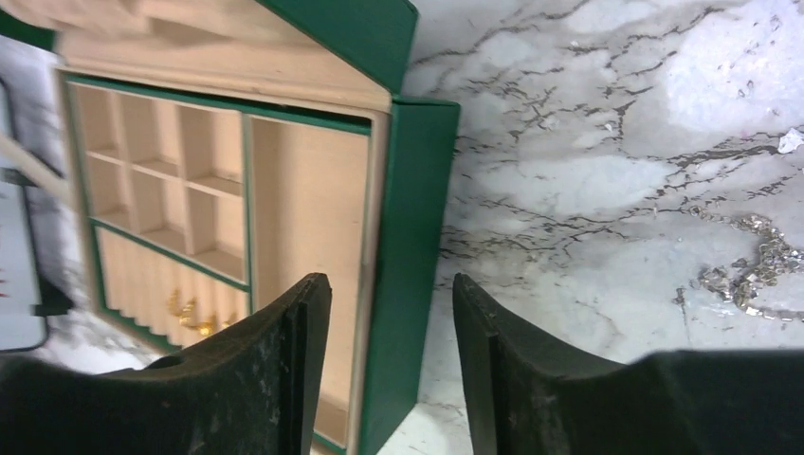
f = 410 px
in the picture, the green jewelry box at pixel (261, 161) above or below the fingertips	above
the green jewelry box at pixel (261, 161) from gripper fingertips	8 cm
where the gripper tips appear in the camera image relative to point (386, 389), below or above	above
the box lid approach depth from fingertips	4 cm
